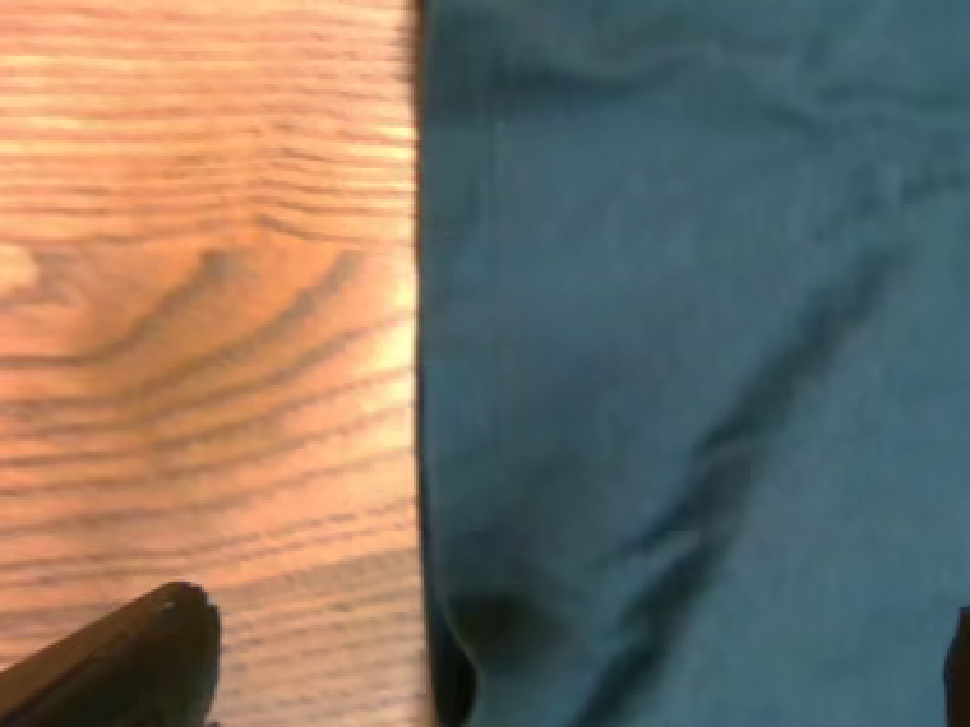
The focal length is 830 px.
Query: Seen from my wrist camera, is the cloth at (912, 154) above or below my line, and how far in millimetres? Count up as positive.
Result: 19
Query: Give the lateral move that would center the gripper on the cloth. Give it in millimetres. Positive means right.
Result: 87
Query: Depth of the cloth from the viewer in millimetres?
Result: 221
